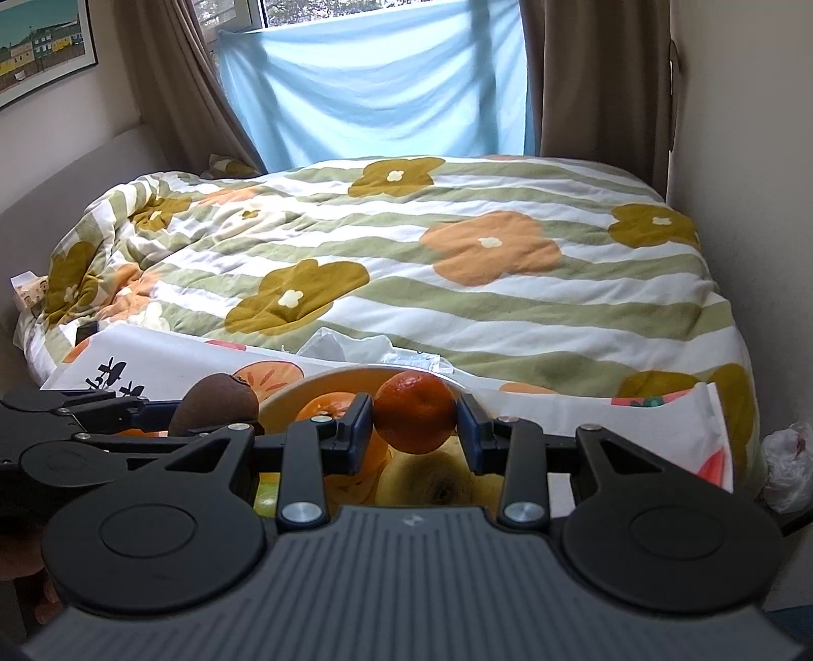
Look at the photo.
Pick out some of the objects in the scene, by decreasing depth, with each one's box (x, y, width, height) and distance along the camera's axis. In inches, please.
brown curtain: [115, 0, 150, 173]; 50.2 in
light blue cloth: [217, 0, 318, 172]; 48.4 in
brown curtain: [521, 0, 153, 195]; 36.9 in
floral striped duvet: [19, 157, 745, 336]; 26.0 in
round bowl: [259, 365, 207, 69]; 9.9 in

